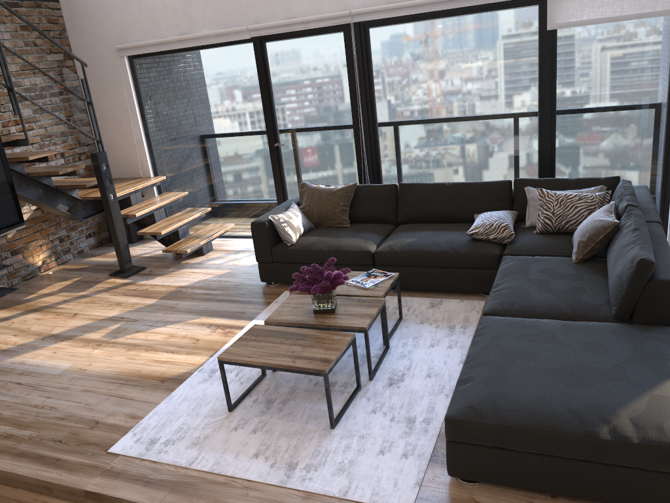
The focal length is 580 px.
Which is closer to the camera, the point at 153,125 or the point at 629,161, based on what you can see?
the point at 629,161

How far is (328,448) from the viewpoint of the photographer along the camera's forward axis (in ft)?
9.34

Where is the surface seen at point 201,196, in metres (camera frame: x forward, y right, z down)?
(6.51, -1.49, -0.72)

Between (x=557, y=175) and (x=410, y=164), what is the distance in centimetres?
131

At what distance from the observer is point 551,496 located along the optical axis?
240 centimetres

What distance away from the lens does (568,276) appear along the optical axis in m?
3.54

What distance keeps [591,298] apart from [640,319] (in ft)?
1.04

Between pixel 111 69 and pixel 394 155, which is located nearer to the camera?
pixel 394 155

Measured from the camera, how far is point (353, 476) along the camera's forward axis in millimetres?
2640

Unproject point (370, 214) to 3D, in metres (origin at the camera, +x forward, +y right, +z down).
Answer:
(5.15, 0.31, -0.41)

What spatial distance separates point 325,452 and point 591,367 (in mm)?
1295

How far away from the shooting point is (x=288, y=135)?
5.86 metres

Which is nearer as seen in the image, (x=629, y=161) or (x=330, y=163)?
(x=629, y=161)

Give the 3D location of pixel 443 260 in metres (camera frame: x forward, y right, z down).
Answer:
(4.30, 0.81, 0.00)

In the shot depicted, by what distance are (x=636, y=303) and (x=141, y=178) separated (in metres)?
5.30

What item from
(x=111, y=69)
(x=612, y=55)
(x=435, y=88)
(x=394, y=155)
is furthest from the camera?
(x=111, y=69)

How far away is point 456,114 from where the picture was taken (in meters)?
5.18

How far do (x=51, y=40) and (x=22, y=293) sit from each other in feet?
7.73

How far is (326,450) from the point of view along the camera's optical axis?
2.83 m

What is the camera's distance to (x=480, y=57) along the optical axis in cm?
494

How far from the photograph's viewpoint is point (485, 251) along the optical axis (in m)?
4.19

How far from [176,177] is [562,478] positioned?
5.33 m

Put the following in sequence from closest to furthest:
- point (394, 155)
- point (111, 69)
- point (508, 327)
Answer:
point (508, 327)
point (394, 155)
point (111, 69)
